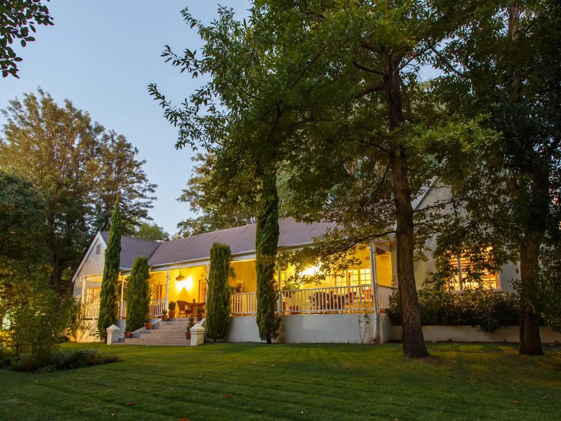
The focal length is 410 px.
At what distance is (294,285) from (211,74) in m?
4.97

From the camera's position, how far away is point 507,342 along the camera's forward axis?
11.0 metres

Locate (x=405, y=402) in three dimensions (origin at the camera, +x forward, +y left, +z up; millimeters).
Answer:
(4427, -1358, -2087)

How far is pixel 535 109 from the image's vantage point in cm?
605

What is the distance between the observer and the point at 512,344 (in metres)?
10.5

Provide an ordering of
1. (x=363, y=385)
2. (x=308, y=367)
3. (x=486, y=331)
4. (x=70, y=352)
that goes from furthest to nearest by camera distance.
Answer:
(x=486, y=331) > (x=70, y=352) > (x=308, y=367) > (x=363, y=385)

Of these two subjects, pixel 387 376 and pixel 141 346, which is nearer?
pixel 387 376

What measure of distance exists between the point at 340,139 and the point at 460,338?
7616 mm

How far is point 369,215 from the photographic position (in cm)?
944

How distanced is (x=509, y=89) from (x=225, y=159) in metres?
5.46

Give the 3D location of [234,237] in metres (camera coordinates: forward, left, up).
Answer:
(17.83, 2.01, -1.17)

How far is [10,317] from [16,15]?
5581 millimetres

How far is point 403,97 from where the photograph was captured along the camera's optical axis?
9560mm

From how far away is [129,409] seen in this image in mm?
4318

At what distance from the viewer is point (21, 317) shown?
7838 millimetres

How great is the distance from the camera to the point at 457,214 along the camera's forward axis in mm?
8668

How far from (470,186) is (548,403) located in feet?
15.9

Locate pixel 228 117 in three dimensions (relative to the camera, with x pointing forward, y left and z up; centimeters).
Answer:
(724, 92, 165)

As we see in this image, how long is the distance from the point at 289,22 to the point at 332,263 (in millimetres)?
4878

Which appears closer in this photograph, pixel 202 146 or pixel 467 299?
pixel 202 146

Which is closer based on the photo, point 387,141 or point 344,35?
point 344,35

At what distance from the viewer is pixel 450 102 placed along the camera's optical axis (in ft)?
28.8

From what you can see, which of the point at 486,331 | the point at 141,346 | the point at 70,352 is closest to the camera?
the point at 70,352
